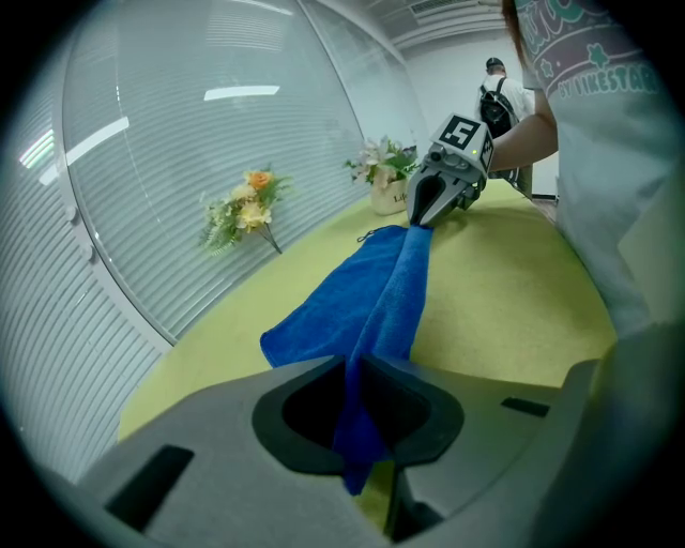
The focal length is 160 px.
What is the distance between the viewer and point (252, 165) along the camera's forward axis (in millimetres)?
365

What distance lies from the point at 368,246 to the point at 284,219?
319 millimetres

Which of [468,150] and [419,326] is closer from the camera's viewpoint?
[419,326]

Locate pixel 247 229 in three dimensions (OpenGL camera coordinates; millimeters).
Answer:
(-228, 102, -328)

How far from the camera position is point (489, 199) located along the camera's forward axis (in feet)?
0.95

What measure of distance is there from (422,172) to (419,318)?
0.840 ft

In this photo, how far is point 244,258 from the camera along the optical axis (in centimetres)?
39.2

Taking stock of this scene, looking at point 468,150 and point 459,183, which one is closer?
point 468,150

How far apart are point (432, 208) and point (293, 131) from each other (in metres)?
0.54

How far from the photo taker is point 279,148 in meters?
0.41

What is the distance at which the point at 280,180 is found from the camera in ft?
1.05

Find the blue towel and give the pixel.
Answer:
[370,311]

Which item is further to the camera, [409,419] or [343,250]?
[343,250]

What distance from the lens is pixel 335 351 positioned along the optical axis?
14.2 cm

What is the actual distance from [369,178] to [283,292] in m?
0.32

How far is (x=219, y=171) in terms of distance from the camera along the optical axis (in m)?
0.31

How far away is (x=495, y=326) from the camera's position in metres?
0.10

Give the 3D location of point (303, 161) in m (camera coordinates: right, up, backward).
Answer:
(-0.152, 0.391, -0.481)
